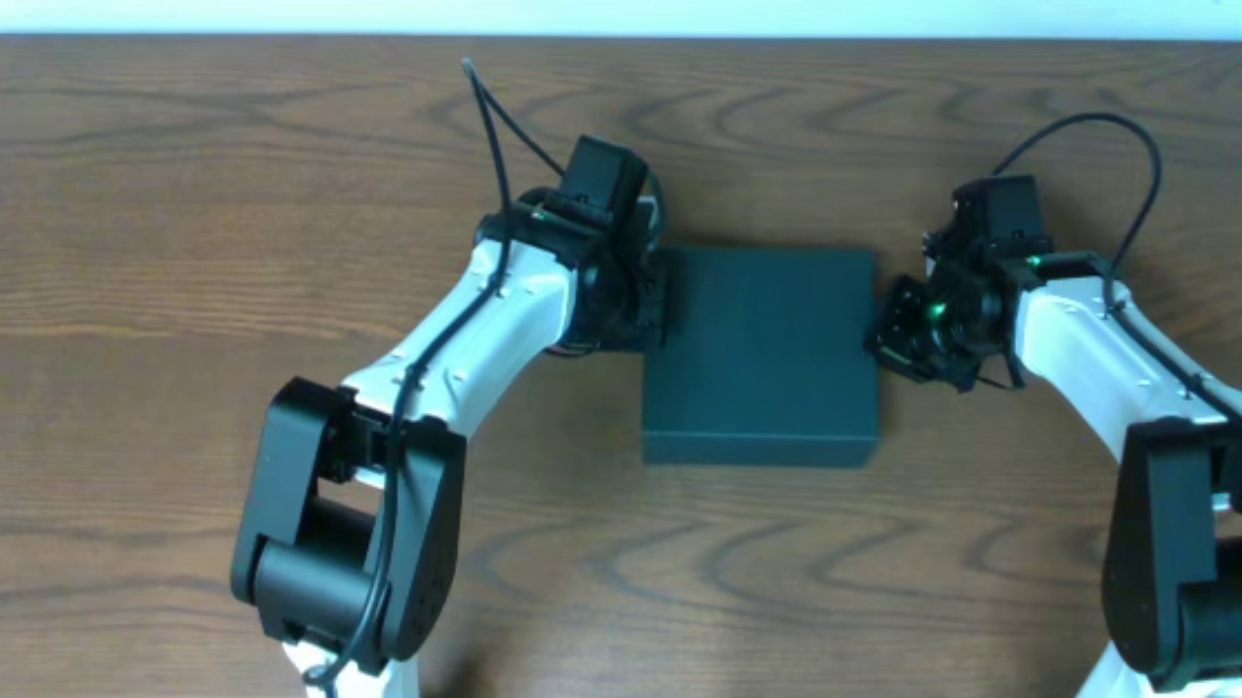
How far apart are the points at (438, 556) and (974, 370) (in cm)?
51.3
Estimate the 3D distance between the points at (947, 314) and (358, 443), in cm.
47.1
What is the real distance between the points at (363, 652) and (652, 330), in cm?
37.9
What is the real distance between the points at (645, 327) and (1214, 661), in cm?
47.0
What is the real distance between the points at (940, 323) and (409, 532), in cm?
47.2
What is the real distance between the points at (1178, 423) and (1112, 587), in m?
0.095
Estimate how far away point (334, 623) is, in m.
0.493
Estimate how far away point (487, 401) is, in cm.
56.5
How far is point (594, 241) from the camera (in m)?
0.644
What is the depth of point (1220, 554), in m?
0.493
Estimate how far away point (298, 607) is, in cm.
49.4
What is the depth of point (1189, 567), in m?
0.475
